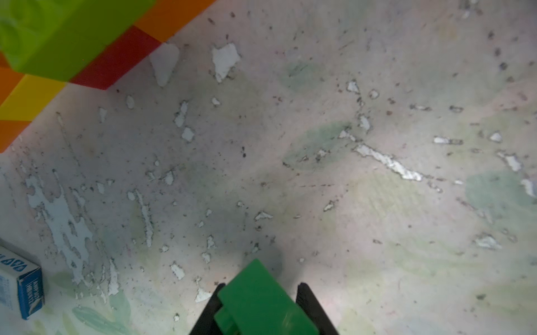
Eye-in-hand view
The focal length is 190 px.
The three-part move needed to put the fingertips on the green brick at pixel (54, 34) is 0.075 m to the left, 0.101 m up and 0.021 m forward.
The three-part move needed to put the fingertips on the orange brick at pixel (170, 14) is 0.041 m to the left, 0.112 m up and 0.045 m forward.
